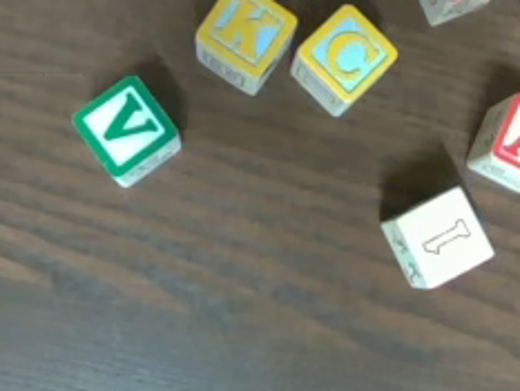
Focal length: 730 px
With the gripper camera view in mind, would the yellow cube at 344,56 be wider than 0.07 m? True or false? False.
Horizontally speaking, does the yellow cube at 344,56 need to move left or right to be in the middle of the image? Left.
